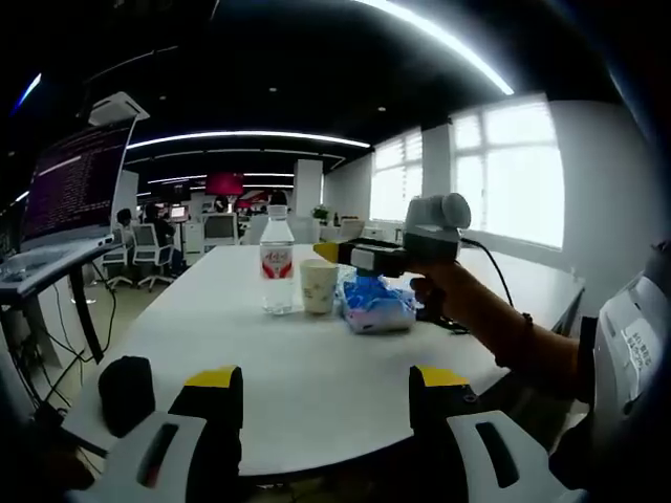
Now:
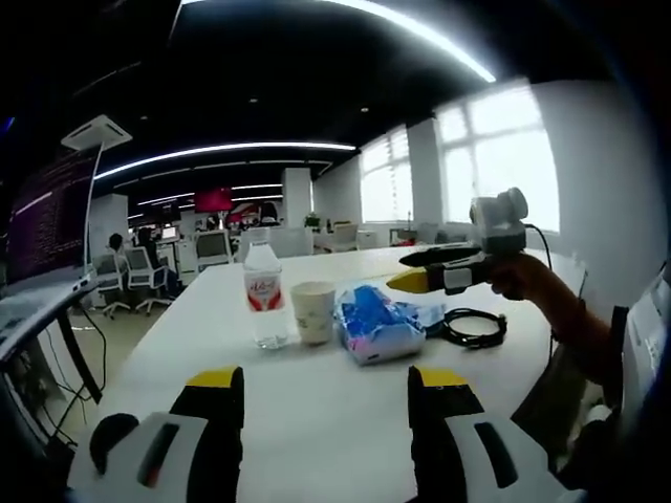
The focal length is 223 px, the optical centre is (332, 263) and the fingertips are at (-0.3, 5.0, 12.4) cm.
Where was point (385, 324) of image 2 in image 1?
[381, 297]
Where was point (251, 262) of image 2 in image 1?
[268, 234]
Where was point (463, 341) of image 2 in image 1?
[450, 324]
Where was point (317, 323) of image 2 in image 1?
[320, 294]
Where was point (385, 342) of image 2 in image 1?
[379, 313]
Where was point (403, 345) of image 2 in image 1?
[394, 318]
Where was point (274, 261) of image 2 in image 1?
[289, 236]
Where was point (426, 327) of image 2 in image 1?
[418, 308]
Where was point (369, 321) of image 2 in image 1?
[367, 295]
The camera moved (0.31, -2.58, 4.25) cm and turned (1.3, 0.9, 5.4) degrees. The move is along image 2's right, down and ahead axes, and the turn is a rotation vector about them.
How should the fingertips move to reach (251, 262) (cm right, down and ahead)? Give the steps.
In image 1: (268, 234)
Lens distortion: small
Without the rotation = (268, 234) rotated by (-1.3, -0.9, -5.4) degrees = (262, 245)
Shift in y = 245 - 262 = -17 px
Pixels from centre = 245 - 263 = -18 px
Depth = (focal length * move down - pixels from centre * move ahead) / shift = (223 * (-2.58) - (-18) * 4.25) / (-17) = (-575.34 - (-76.5)) / (-17) = -498.84 / (-17) = 29.3 cm
Right of the camera ~ -11.3 cm
Down from the camera ~ -0.2 cm
From the fingertips = (right, down, depth) - fingertips = (-11.3, -0.2, 29.3) - (-0.3, 5.0, 12.4) = (-11.0, -5.2, 16.9) cm
Would closing now pinch that exact spot? no
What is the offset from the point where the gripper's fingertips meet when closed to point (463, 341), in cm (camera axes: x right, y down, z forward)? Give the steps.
In image 1: (450, 324)
Lens distortion: too large to triangulate
Depth ~ 27.1 cm
Right of the camera ~ 19.3 cm
Down from the camera ~ 11.3 cm
From the fingertips = (right, down, depth) - fingertips = (19.3, 11.3, 27.1) - (-0.3, 5.0, 12.4) = (19.6, 6.3, 14.7) cm
Would closing now pinch that exact spot? no
